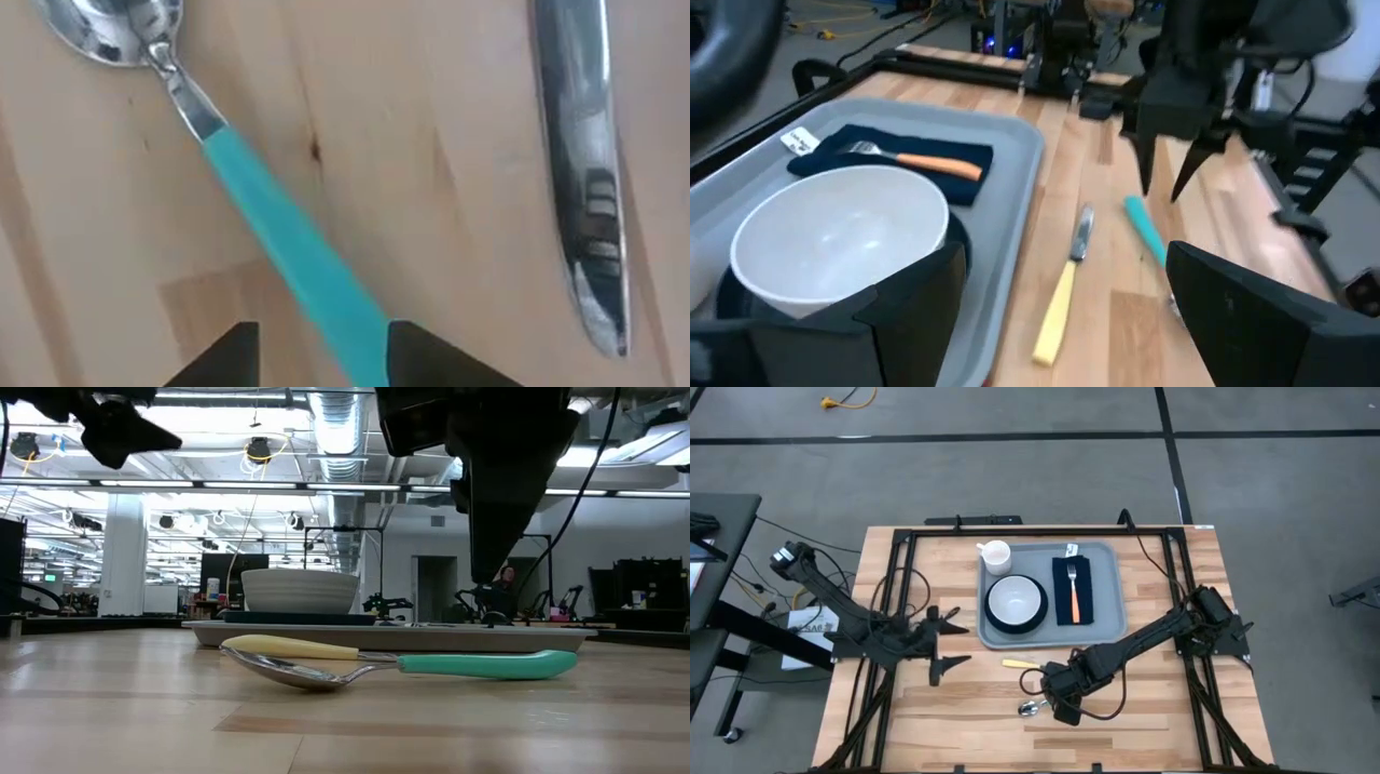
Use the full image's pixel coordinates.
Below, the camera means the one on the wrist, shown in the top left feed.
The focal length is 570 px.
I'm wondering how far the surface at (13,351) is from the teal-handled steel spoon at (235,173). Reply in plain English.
The distance is about 9.3 cm.

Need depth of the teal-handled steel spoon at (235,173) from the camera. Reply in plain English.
The teal-handled steel spoon at (235,173) sits about 14.7 cm away.

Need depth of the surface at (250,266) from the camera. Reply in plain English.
Its depth is about 15.9 cm.

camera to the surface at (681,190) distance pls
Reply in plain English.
That's 15.6 cm.

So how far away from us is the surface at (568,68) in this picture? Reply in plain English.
Roughly 15.2 cm.

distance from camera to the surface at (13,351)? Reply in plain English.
It's about 16.2 cm away.

